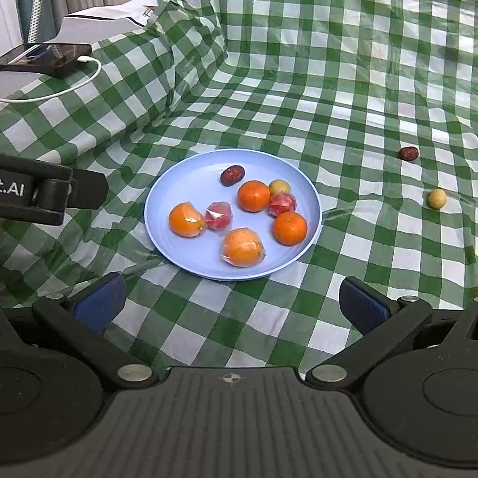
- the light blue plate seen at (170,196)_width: 7.7 inches
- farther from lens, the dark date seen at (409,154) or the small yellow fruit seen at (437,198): the dark date
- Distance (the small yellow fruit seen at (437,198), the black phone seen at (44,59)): 21.8 inches
